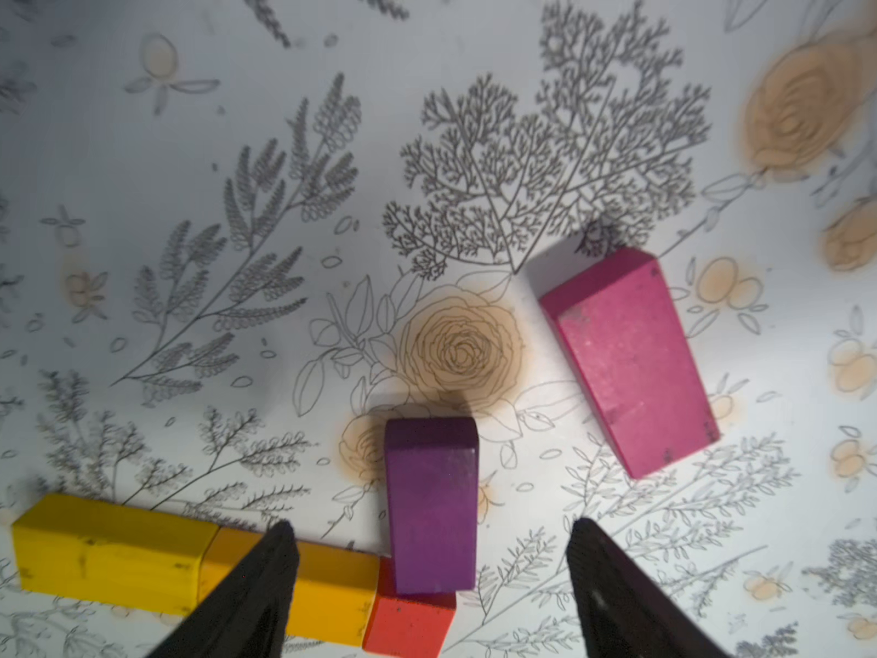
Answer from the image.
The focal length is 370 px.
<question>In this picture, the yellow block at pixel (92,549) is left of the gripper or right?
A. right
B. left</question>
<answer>B</answer>
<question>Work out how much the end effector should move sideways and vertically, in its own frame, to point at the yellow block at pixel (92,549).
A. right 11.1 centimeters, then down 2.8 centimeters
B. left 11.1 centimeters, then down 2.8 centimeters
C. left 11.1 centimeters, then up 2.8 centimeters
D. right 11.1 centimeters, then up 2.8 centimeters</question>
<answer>B</answer>
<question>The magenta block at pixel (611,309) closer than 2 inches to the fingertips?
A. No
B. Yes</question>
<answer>A</answer>
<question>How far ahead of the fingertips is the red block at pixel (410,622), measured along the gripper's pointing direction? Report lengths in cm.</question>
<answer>1.2 centimeters.</answer>
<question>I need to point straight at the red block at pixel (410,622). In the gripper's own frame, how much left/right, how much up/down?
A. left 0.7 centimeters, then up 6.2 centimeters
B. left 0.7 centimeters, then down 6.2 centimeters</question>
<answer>B</answer>
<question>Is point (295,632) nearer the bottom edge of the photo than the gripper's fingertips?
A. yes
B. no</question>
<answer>A</answer>
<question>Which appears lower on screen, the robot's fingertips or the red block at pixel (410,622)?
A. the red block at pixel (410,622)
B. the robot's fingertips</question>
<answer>A</answer>
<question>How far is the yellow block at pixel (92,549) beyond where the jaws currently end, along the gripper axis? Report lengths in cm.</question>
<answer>1.6 centimeters.</answer>
